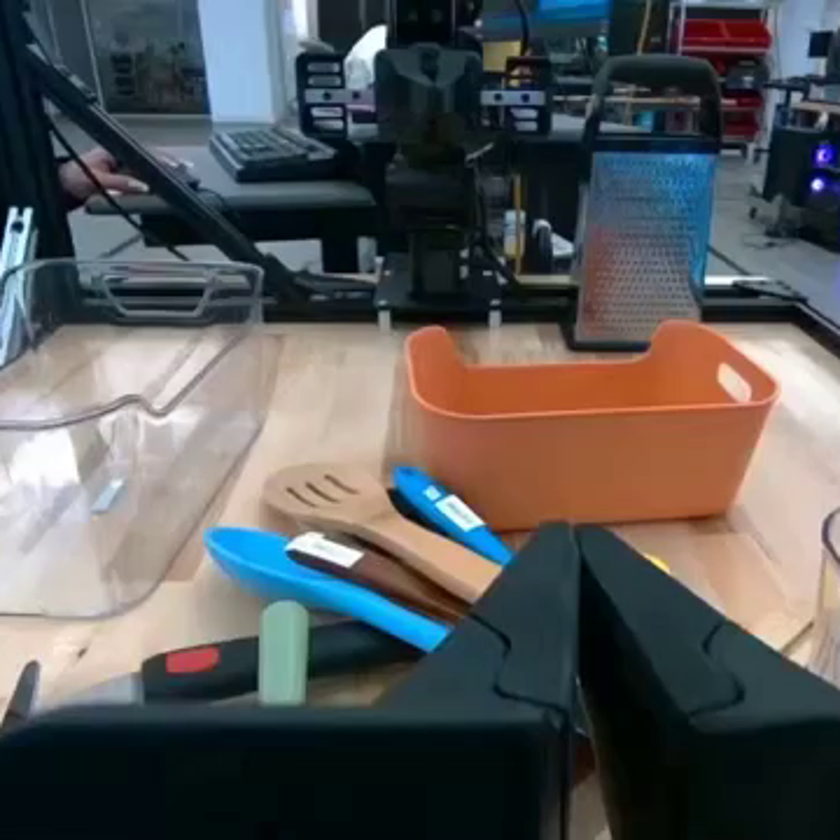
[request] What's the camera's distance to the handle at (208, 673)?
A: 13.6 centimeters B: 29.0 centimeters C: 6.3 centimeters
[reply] B
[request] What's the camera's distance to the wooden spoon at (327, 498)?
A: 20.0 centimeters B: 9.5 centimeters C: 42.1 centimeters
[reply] C
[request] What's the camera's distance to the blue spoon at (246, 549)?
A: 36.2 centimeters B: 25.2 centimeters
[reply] A
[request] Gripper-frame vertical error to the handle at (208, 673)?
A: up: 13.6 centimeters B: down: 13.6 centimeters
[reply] B
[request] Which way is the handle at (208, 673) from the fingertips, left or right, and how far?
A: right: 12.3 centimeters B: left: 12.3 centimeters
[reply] B
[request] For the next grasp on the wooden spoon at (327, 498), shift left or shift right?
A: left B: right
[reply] A
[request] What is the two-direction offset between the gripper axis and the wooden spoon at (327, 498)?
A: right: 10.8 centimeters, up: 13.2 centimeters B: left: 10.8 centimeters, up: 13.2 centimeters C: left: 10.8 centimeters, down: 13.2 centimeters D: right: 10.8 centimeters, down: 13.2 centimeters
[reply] C
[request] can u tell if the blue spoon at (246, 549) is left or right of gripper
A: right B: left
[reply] B
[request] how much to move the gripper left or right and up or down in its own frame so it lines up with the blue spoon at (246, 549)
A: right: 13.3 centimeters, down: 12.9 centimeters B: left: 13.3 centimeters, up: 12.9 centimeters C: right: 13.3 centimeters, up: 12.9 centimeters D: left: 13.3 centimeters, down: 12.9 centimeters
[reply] D
